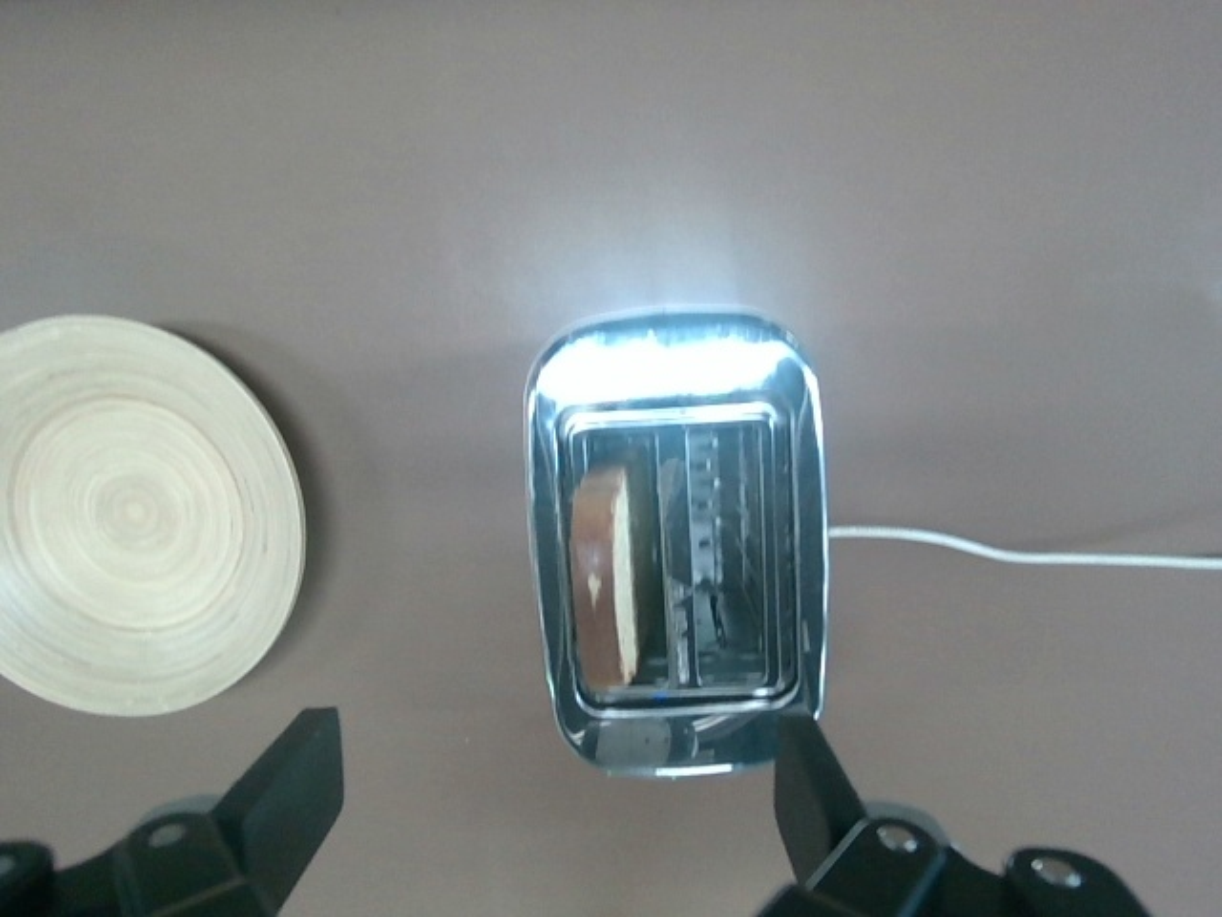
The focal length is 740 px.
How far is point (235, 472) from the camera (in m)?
0.567
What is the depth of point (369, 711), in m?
0.601
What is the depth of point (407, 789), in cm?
60.8
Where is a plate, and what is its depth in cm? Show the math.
Position in the image: (155, 514)
Edges: (152, 327), (152, 713)
Span in the image = 713 - 327 = 386 px
True span: about 29.9 cm
Distance = focal length * true span / span in the image = 740 * 29.9 / 386 = 57.3 cm
